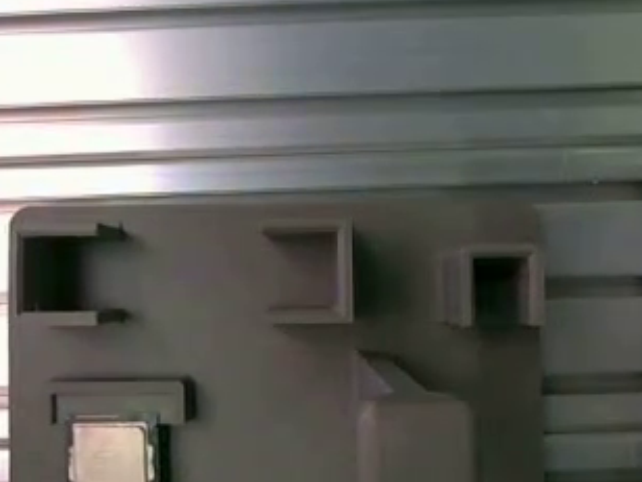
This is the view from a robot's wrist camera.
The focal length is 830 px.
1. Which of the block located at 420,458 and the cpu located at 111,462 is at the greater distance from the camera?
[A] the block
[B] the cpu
B
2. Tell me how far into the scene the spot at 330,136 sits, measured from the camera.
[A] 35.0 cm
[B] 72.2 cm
A
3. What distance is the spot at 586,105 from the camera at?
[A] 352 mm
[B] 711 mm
A
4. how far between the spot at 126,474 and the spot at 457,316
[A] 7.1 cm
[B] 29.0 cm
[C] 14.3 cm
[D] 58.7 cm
C
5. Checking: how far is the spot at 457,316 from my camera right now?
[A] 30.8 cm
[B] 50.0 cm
A
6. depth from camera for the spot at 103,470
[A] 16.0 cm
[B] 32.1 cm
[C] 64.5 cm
B
